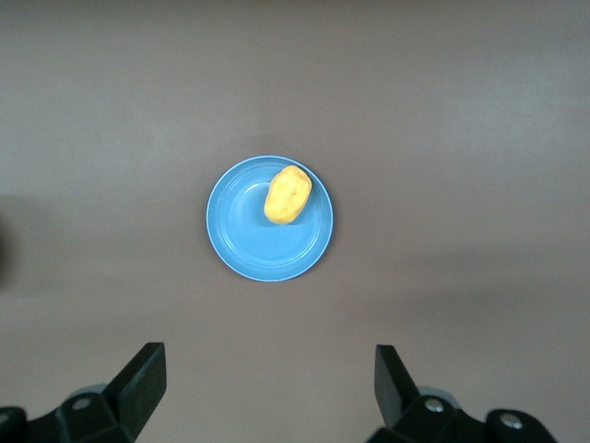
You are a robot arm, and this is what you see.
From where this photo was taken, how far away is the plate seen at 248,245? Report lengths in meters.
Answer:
0.582 m
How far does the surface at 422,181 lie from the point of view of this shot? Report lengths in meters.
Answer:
0.568 m
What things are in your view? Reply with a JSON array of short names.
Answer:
["yellow potato-like object", "blue plate", "greyish surface", "black gripper fingers"]
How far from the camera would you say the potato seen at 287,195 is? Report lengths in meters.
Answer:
0.526 m
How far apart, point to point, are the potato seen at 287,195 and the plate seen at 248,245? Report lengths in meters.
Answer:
0.116 m
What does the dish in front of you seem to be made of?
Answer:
It seems to be made of plastic.
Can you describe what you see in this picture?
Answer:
A yellow, potato-like object sits on a round blue plate on a plain greyish surface, with two black gripper fingers at the bottom of the view.
